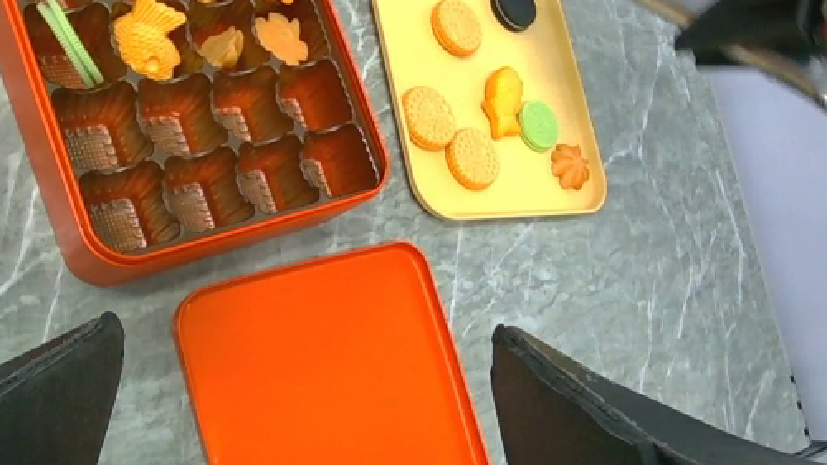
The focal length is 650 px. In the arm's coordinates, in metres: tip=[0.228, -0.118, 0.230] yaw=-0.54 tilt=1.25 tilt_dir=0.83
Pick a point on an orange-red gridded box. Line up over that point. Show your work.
Orange-red gridded box: at (91, 258)
Spot straight below the gripper: (95, 402)
Offset right in the image ≈ -0.018 m
Offset up in the image ≈ 0.061 m
Image right, in the arm's axes = (cos(yaw), sin(yaw)) = (cos(-0.54), sin(-0.54)) = (0.858, -0.514)
Image up, in the arm's axes = (-sin(yaw), cos(yaw)) = (0.514, 0.858)
Move = offset right × image right + offset up × image up = -0.018 × (0.858, -0.514) + 0.061 × (0.514, 0.858) = (0.016, 0.062) m
Goal = tip + move = (0.228, -0.118) + (0.016, 0.062) = (0.244, -0.056) m
Distance to move = √(0.016² + 0.062²) = 0.064 m
Lined up before the move (within 0.02 m)? 0.064 ≥ 0.02, so no
